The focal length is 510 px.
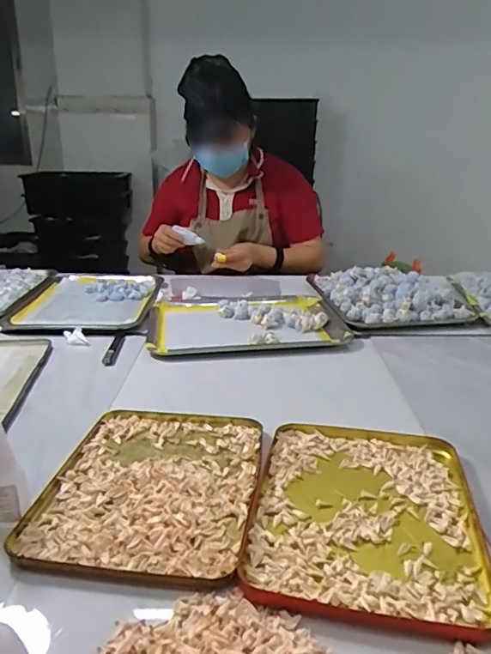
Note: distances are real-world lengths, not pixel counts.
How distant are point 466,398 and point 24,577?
545 millimetres

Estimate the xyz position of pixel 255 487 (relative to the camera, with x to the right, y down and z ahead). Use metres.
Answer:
(0.010, 0.161, 0.510)

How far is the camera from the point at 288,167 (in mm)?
1377

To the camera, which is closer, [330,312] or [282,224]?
[330,312]

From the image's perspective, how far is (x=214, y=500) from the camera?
1.629ft

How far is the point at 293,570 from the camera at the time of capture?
417 mm

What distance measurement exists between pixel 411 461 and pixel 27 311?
77.9 centimetres

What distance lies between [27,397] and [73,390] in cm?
6.4

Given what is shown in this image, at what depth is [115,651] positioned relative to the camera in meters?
0.348

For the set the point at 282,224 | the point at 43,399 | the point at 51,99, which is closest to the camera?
the point at 43,399

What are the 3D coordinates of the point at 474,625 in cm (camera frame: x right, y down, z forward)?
(16.5, 21.5, 36.7)

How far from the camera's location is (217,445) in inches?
23.07

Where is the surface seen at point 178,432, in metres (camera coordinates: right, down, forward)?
(-0.080, 0.127, 0.611)

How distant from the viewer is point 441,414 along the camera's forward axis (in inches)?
24.98

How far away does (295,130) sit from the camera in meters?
2.048

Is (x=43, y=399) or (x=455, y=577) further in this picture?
(x=43, y=399)

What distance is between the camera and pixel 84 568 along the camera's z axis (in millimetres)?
415

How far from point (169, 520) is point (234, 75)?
1043 millimetres

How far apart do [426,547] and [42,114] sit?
256.2 centimetres

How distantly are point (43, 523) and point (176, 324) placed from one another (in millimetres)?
517

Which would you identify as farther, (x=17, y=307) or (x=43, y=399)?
(x=17, y=307)

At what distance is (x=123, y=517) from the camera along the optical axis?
473mm

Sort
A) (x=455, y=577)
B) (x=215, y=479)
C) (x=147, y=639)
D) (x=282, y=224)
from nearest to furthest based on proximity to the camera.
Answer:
(x=147, y=639), (x=455, y=577), (x=215, y=479), (x=282, y=224)
